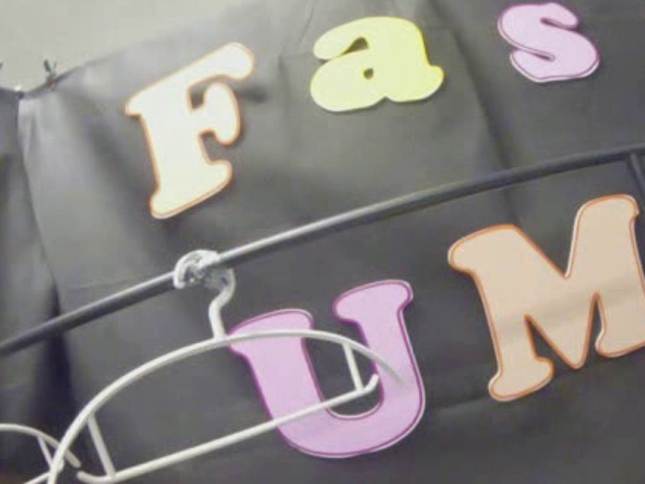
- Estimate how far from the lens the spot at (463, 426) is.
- Close to 0.732 m.
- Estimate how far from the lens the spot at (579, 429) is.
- Close to 0.704 m.
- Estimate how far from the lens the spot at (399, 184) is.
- Close to 0.831 m.
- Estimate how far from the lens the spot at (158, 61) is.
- Close to 0.971 m.
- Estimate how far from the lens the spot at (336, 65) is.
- Close to 0.912 m.
